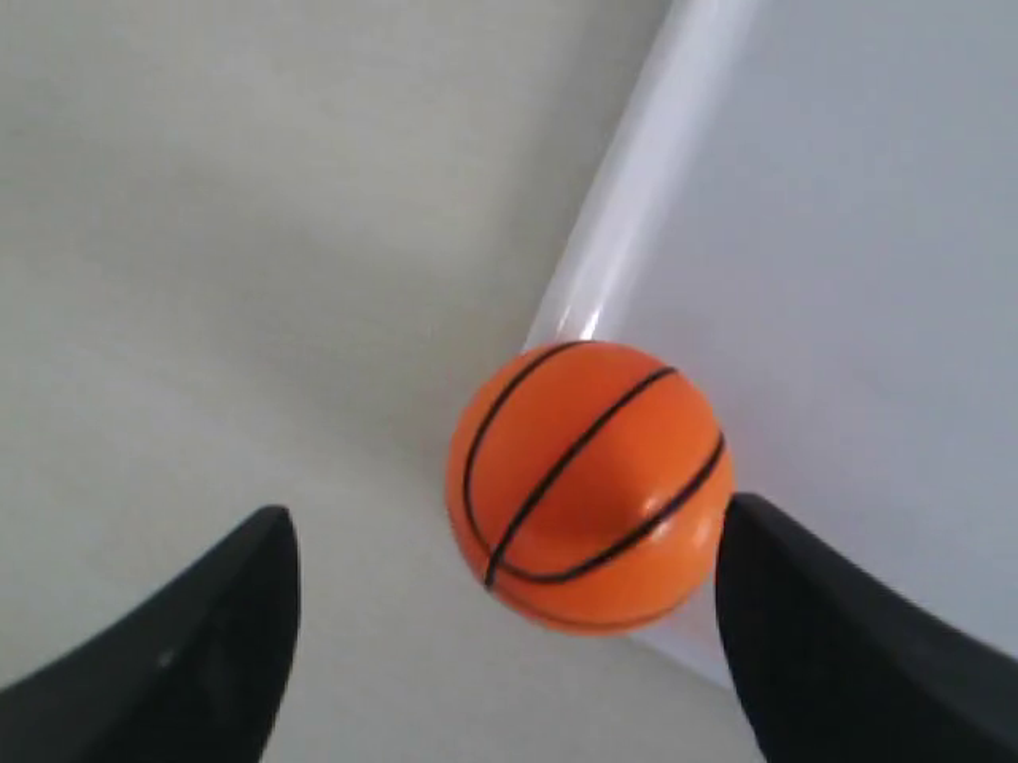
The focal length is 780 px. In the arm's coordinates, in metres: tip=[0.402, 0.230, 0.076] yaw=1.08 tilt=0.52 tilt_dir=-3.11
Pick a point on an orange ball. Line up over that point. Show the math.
Orange ball: at (589, 485)
Going straight down, the gripper lands at: (547, 547)
Error right in the picture ≈ 0.008 m
Error up in the picture ≈ 0.011 m
Picture right, in the arm's axes = (cos(yaw), sin(yaw)) = (cos(1.08), sin(1.08)) = (0.471, 0.882)
Picture up, in the arm's axes = (-sin(yaw), cos(yaw)) = (-0.882, 0.471)
Move = error right * picture right + error up * picture up = 0.008 * (0.471, 0.882) + 0.011 * (-0.882, 0.471) = (-0.006, 0.012) m
New position = tip + move = (0.402, 0.230) + (-0.006, 0.012) = (0.396, 0.242) m
Distance to move = sqrt((-0.006)^2 + 0.012^2) = 0.013 m
Already lined up (within 0.02 m)? 0.013 < 0.02, so yes
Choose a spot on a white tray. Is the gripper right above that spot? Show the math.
White tray: at (891, 318)
Going straight down, the gripper lands at: (547, 547)
Error right in the picture ≈ 0.069 m
Error up in the picture ≈ 0.048 m
Picture right, in the arm's axes = (cos(yaw), sin(yaw)) = (cos(1.08), sin(1.08)) = (0.471, 0.882)
Picture up, in the arm's axes = (-sin(yaw), cos(yaw)) = (-0.882, 0.471)
Move = error right * picture right + error up * picture up = 0.069 * (0.471, 0.882) + 0.048 * (-0.882, 0.471) = (-0.010, 0.083) m
New position = tip + move = (0.402, 0.230) + (-0.010, 0.083) = (0.392, 0.313) m
Distance to move = sqrt((-0.010)^2 + 0.083^2) = 0.084 m
Lined up (within 0.02 m)? 0.084 >= 0.02, so no
